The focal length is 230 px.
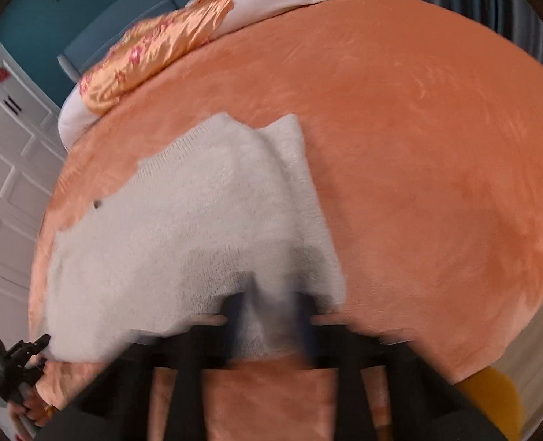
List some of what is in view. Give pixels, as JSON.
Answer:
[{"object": "white panelled wardrobe", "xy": [0, 145]}]

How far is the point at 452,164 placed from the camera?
0.150m

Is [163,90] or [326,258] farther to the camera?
[163,90]

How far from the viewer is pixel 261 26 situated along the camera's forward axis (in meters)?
0.512

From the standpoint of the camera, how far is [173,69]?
0.582 meters

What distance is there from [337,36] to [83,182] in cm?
69.9

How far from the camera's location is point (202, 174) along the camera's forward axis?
0.215m

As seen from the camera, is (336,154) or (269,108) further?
(269,108)

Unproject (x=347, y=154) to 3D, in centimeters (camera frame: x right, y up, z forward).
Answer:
(6.9, 6.0, 19.1)

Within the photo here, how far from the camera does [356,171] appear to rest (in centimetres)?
18.0

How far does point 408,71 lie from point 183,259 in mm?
361

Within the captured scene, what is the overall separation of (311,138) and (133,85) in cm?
88.5

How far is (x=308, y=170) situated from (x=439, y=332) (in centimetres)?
16.4

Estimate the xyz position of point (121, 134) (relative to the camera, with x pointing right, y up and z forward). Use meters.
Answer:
(-0.386, 0.223, 0.457)

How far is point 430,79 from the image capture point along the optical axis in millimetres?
200

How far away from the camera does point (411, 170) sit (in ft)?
0.532

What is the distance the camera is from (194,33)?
564 millimetres

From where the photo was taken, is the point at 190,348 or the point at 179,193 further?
the point at 179,193
